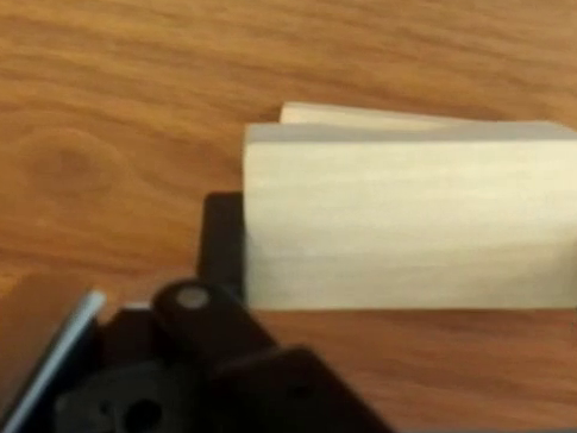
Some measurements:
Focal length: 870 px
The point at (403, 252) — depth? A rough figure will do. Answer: 6 in
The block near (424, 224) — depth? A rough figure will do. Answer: 6 in
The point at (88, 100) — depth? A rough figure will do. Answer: 8 in
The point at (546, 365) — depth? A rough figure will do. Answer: 8 in
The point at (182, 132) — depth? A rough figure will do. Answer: 8 in
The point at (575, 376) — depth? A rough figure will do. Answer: 8 in
